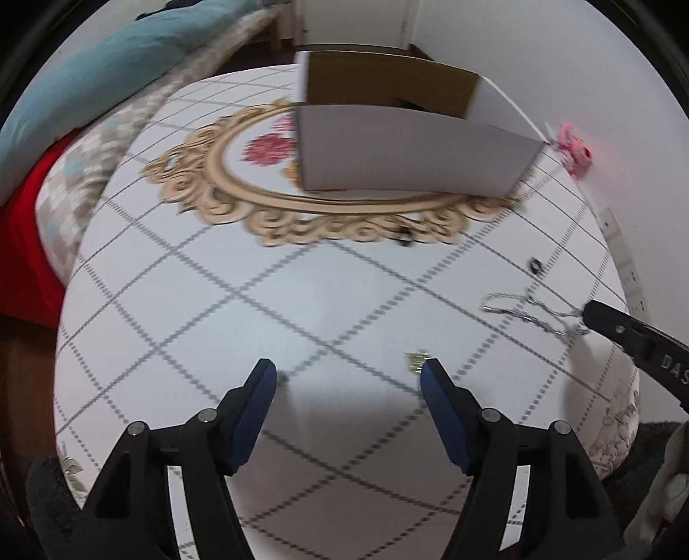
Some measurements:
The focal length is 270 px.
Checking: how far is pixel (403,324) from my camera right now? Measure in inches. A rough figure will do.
about 6 in
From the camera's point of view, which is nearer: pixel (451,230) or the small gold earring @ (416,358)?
the small gold earring @ (416,358)
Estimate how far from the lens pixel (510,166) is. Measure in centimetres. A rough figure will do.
about 15 cm
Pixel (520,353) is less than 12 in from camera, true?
yep
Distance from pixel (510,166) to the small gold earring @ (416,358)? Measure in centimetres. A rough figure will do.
about 16 cm
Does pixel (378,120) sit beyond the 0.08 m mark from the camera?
yep
